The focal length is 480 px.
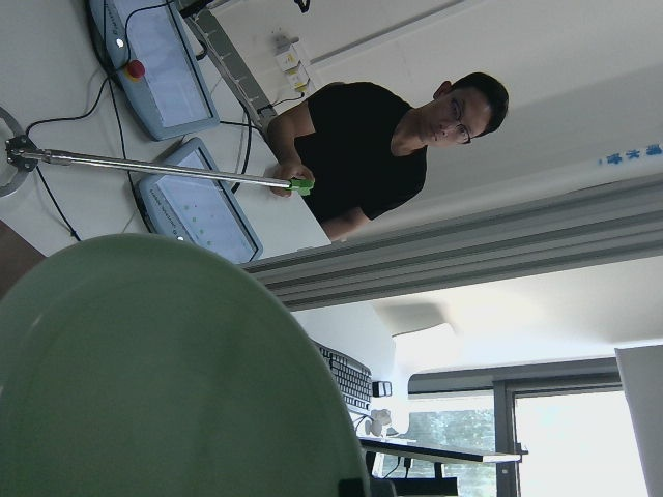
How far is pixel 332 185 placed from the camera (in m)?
1.62

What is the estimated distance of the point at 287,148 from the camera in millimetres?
1371

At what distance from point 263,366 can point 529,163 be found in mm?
2602

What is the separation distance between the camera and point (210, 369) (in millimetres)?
194

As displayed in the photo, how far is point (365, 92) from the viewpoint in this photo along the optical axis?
1.55 m

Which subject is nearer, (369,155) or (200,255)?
(200,255)

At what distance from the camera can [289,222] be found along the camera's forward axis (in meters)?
1.32

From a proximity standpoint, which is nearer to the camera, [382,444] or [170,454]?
[170,454]

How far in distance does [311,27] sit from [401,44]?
0.44 m

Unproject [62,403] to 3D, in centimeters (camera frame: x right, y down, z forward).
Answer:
(-10.5, 5.9, 18.7)

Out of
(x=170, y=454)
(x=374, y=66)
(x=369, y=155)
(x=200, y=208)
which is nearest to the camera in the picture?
(x=170, y=454)

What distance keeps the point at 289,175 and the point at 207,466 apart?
3.564 feet

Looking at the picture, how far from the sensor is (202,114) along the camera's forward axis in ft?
3.32

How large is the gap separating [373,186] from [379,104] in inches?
10.53

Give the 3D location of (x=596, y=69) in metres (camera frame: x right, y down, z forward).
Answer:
(1.196, -0.823, 2.174)

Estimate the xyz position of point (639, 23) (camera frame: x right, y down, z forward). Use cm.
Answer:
(129.9, -96.4, 201.9)

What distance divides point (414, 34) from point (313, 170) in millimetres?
1094

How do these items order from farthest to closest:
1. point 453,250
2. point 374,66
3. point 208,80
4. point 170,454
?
point 374,66 → point 208,80 → point 453,250 → point 170,454

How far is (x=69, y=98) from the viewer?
76.6 cm

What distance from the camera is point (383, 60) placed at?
7.797 feet

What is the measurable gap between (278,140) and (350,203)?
1.262 ft

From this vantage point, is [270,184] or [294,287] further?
[270,184]

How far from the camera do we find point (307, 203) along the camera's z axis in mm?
1676
